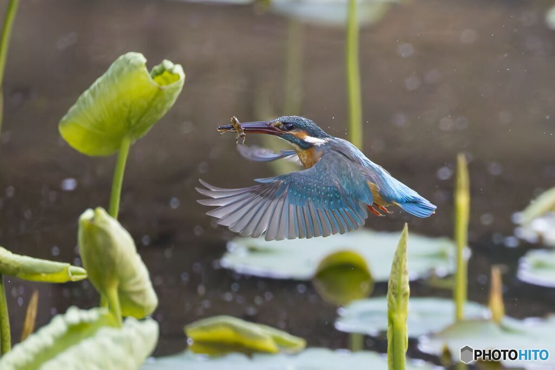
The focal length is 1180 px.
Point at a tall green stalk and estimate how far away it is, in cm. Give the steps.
Position in the image: (462, 235)
Opposite edges: (458, 320), (462, 154)
Apparent size = sqrt((462 - 458)**2 + (320 - 154)**2) = 166 px
Physical size ~ 10.1 cm
Depth = focal length * physical size / apparent size = 1180 * 10.1 / 166 = 71.8 cm
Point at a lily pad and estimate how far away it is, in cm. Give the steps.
Position in the image: (320, 247)
Opposite edges: (221, 259), (453, 252)
Apparent size = sqrt((453 - 221)**2 + (259 - 252)**2) = 232 px
Physical size ~ 18.8 cm
Depth = focal length * physical size / apparent size = 1180 * 18.8 / 232 = 95.6 cm
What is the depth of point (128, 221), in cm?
103.0
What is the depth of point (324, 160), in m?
0.45
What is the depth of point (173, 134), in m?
1.31
